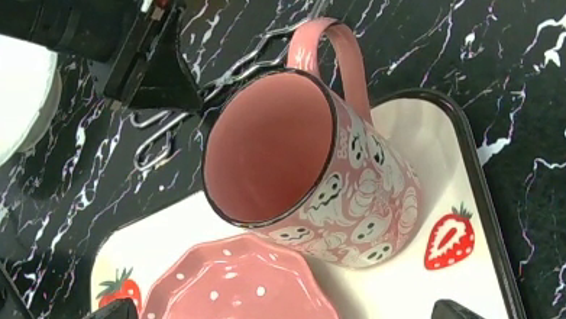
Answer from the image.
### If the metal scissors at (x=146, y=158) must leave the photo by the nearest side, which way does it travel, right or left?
left

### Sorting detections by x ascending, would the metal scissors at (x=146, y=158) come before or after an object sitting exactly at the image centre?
before

